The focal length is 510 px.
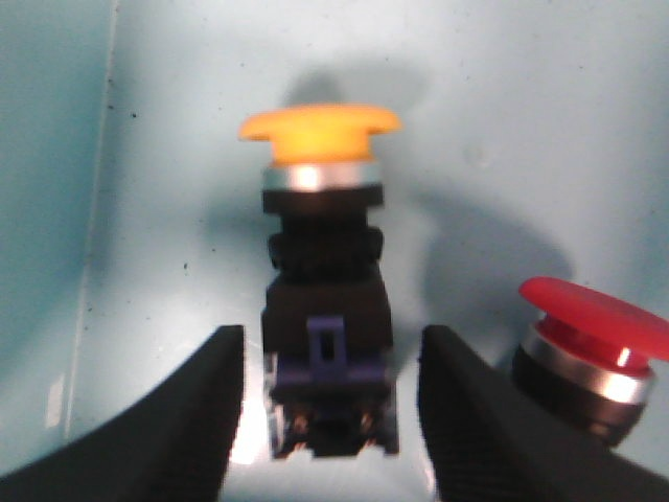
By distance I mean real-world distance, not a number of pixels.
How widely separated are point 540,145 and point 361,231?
6.7 centimetres

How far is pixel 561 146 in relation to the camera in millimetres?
153

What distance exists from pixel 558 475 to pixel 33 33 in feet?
0.464

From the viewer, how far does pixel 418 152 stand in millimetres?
154

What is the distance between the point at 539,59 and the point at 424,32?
0.113 feet

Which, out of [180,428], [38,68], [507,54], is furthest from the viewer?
[507,54]

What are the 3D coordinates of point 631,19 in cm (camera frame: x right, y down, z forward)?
(8.7, -6.4, 15.1)

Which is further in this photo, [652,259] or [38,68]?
[652,259]

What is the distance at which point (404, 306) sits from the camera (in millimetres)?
157

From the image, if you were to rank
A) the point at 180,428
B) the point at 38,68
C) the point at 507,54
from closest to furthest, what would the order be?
1. the point at 180,428
2. the point at 38,68
3. the point at 507,54

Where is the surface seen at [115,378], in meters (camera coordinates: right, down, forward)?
(-0.065, 0.042, 0.158)

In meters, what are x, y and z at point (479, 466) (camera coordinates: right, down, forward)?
(0.020, 0.031, 0.070)

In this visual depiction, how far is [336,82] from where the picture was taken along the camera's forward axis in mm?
152

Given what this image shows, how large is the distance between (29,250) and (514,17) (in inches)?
5.85

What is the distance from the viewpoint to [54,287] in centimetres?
14.6

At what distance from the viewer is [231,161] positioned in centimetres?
15.4

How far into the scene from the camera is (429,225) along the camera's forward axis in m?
0.155

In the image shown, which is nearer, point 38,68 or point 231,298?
point 38,68

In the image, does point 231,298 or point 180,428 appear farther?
point 231,298

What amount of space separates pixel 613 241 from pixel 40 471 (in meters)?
0.153

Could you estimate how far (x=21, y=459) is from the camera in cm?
14.7

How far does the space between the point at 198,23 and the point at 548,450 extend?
14.0 cm

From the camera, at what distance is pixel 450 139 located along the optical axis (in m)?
0.153
